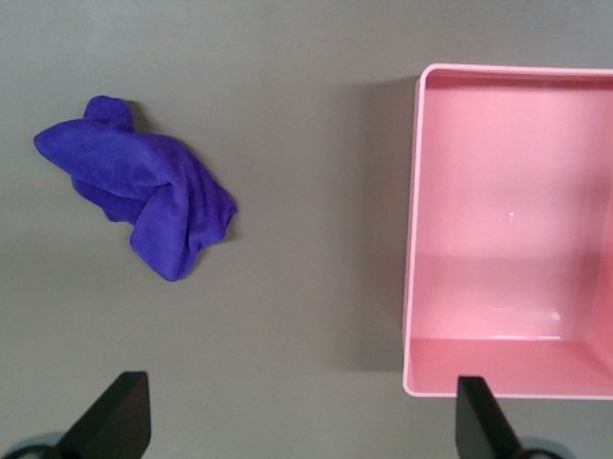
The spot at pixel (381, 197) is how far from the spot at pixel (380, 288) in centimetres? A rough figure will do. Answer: about 11cm
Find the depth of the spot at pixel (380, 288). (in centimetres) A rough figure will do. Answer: about 60cm
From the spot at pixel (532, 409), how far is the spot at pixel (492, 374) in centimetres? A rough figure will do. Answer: about 13cm
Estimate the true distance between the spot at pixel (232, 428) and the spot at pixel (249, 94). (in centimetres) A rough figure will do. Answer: about 41cm
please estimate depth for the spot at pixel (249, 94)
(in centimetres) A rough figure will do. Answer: about 54cm
